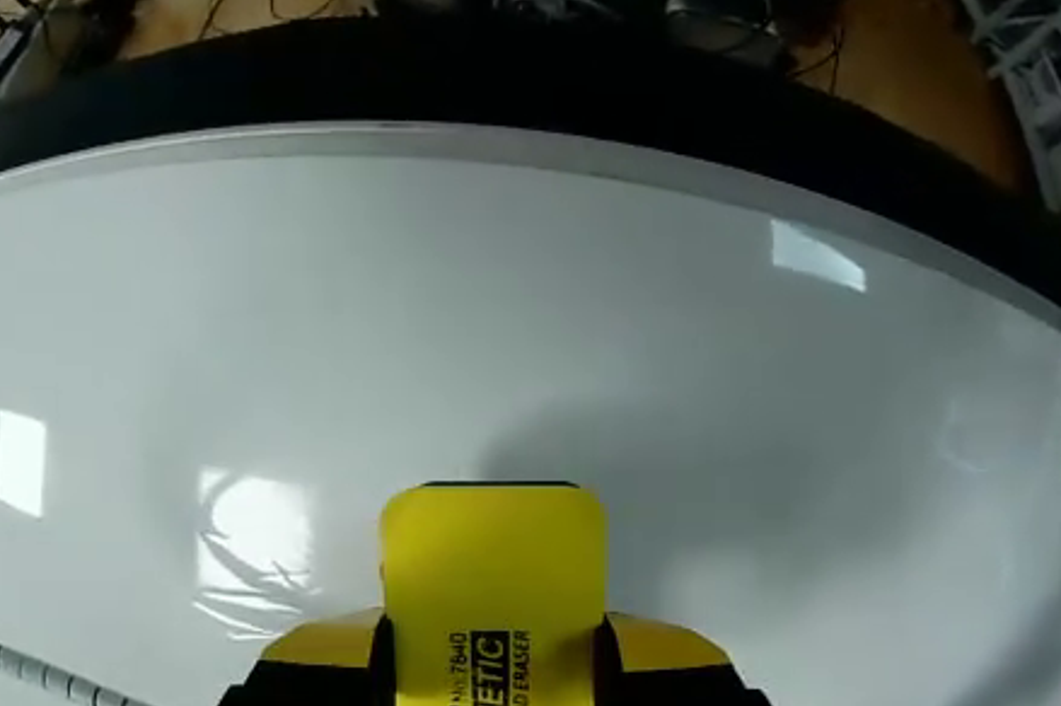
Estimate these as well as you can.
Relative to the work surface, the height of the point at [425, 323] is 0.0 centimeters.
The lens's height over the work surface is 16.2 centimeters.
